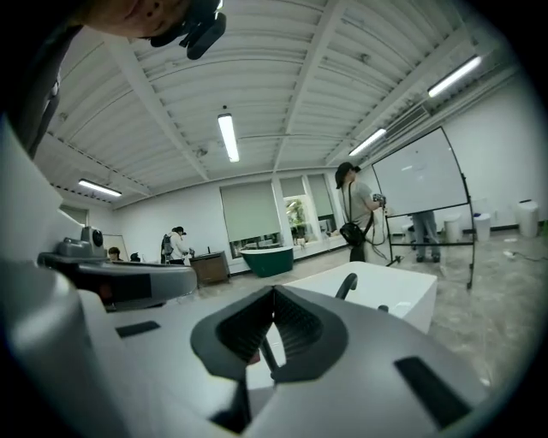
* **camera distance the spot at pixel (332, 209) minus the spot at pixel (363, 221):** 283 centimetres
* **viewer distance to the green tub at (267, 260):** 273 centimetres
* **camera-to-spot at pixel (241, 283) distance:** 262 centimetres
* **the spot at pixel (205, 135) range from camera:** 188 centimetres
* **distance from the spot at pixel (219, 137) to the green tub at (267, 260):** 264 centimetres
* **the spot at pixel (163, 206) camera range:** 312 centimetres
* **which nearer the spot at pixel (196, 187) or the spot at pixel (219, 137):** the spot at pixel (219, 137)
